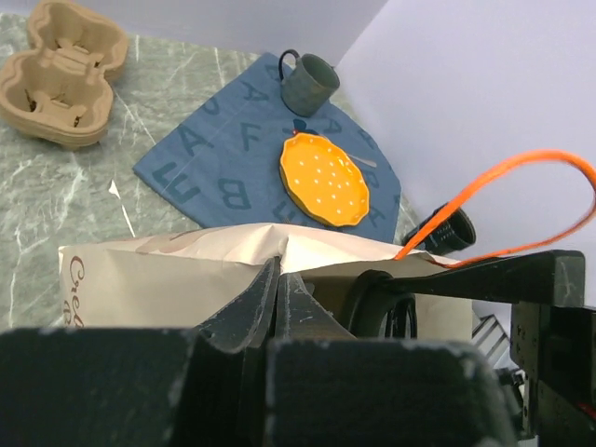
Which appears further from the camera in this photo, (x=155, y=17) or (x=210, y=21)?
(x=210, y=21)

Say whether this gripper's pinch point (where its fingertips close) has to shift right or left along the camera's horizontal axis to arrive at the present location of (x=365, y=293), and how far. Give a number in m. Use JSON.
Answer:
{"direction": "right", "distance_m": 0.047}

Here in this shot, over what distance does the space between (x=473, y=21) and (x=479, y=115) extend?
17.7cm

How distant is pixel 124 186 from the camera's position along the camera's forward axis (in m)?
0.457

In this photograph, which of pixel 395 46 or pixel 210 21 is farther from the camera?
pixel 395 46

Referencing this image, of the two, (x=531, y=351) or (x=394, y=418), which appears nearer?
(x=394, y=418)

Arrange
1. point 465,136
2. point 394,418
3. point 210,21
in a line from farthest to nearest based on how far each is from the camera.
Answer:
point 465,136 → point 210,21 → point 394,418

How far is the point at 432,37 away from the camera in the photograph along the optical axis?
0.760m

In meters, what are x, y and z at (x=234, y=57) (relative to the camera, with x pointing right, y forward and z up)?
(-0.124, 0.717, 0.333)

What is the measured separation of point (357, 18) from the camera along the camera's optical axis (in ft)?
2.693

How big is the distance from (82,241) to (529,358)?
41.7cm

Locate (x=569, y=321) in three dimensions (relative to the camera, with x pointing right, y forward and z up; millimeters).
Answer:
(119, 157, -42)

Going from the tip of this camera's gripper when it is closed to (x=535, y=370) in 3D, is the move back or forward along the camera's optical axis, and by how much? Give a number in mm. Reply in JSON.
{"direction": "forward", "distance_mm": 24}

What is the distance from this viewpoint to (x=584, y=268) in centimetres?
12.9

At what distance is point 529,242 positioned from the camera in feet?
2.329

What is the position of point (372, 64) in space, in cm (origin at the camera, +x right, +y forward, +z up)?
(18.3, 87.1, 38.7)

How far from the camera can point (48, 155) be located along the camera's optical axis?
42.2cm

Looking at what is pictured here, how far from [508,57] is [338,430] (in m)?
0.820

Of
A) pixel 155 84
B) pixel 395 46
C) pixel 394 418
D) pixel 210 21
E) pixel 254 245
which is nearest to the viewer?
pixel 394 418

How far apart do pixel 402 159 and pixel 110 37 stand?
25.10 inches

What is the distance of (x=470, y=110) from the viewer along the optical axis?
736mm

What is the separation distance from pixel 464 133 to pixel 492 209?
167mm

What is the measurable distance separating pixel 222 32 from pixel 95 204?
1.441 ft

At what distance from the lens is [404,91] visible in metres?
0.827

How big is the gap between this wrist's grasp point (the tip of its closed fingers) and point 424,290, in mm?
93

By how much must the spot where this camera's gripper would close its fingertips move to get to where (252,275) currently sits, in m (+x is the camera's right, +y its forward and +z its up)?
(-0.013, 0.010, -0.004)

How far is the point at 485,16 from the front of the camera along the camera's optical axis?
68.3 cm
